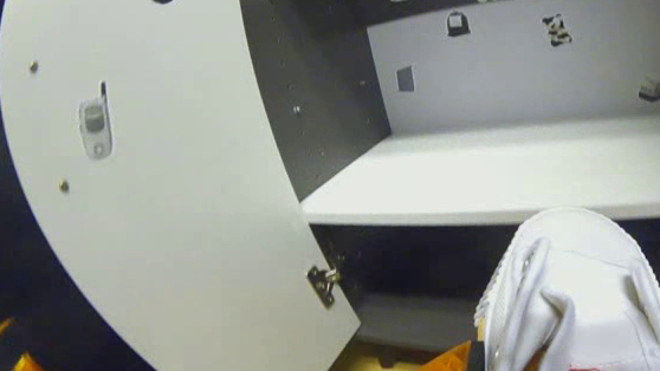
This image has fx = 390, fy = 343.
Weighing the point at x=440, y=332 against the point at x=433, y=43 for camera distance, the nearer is the point at x=440, y=332.
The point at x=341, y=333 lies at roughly 45.9 centimeters from the camera.
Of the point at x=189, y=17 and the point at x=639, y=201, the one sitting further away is the point at x=189, y=17.
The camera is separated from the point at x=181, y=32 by 30.4 centimeters.
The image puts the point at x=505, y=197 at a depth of 31.1 centimeters.
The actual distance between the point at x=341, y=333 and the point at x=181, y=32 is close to 41.7 centimeters.
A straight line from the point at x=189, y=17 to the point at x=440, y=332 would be 46.4 centimeters long.
